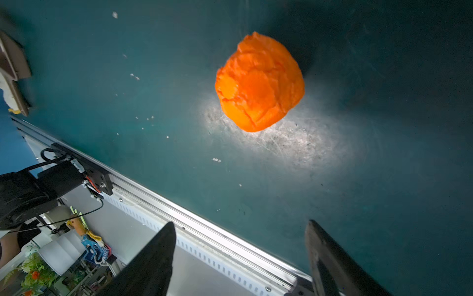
(1) Would the orange @ [260, 80] make it through a 1.7 in-wide passage? (Y/N)
Solution: N
(2) Work out how far the orange @ [260, 80] is from the camera's viewpoint. No need to be exact.
Solution: 4 in
